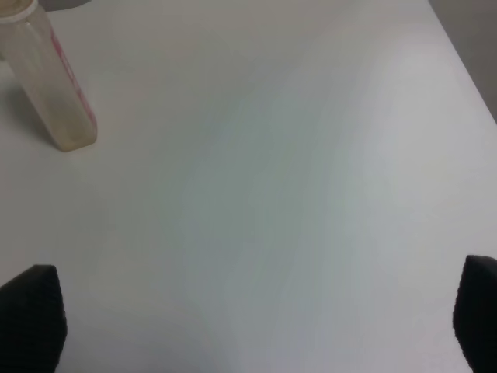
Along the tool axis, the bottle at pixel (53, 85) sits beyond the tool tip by 28 centimeters.
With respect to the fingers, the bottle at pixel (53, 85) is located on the left.
